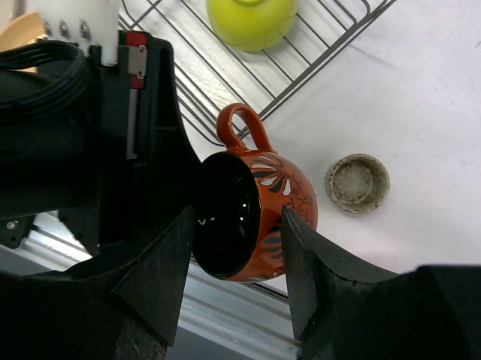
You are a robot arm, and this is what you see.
**Seen from the camera, does the lime-green bowl at (251, 25) have to move closer or farther to get over to the cup at (231, 196)?
[A] farther
[B] closer**
B

**To reach the cup at (231, 196), which vertical direction in the picture must the lime-green bowl at (251, 25) travel?
[A] down
[B] up**
A

